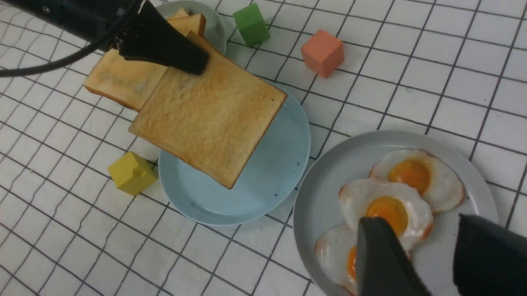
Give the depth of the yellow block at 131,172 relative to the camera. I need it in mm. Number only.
442
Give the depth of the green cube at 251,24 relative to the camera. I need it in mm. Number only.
484
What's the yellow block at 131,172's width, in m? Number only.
0.051
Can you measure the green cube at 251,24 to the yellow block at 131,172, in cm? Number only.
23.9
